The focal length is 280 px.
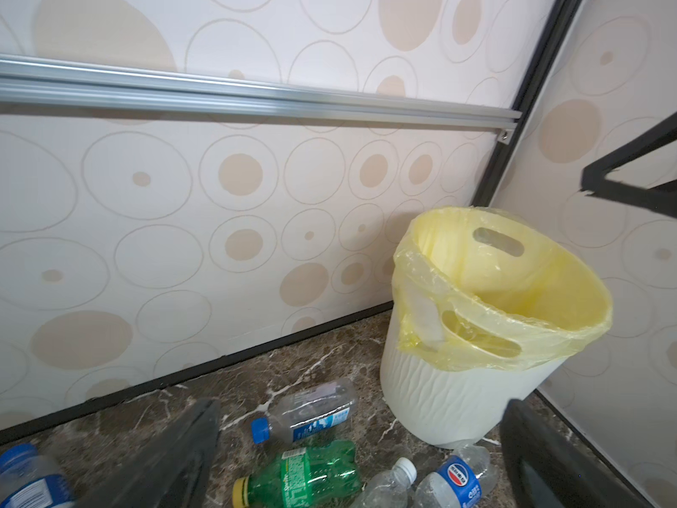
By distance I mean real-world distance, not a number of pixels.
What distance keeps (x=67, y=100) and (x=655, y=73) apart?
74.4 centimetres

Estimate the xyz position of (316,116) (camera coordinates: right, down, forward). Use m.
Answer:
(-0.027, -0.166, 0.371)

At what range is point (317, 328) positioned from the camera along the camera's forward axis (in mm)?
641

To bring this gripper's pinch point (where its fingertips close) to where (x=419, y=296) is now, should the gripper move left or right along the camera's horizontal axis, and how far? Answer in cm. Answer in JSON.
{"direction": "right", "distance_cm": 9.3}

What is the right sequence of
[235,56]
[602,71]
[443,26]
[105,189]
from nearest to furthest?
[235,56] → [105,189] → [443,26] → [602,71]

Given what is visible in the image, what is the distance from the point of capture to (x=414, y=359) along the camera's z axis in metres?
0.392

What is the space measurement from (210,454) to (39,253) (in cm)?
40.8

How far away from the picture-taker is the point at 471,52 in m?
0.455

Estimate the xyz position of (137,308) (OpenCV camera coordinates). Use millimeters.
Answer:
(-299, 77, 451)

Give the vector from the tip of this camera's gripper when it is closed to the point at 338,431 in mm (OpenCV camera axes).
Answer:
(-5, 219, 370)

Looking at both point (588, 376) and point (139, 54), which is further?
point (588, 376)

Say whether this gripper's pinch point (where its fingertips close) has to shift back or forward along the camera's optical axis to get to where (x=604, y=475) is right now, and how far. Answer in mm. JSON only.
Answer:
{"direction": "back", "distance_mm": 33}

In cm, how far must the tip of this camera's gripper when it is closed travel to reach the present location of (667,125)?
22.6

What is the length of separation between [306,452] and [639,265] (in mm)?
602

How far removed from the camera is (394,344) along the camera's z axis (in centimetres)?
44.5

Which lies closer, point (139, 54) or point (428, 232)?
point (139, 54)

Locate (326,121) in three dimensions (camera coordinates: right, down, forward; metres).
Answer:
(-0.016, -0.180, 0.418)

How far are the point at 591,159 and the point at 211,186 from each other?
0.639 metres

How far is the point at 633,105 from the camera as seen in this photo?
42.1 cm

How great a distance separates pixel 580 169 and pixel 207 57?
0.620 metres

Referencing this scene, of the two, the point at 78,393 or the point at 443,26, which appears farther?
the point at 78,393

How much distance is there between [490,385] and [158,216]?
1.531ft

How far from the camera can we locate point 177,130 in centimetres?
34.7

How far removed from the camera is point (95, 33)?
276 mm

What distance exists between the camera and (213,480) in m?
0.401

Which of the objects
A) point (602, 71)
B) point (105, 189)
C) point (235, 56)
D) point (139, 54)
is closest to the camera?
point (139, 54)

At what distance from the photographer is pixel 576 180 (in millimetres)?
504
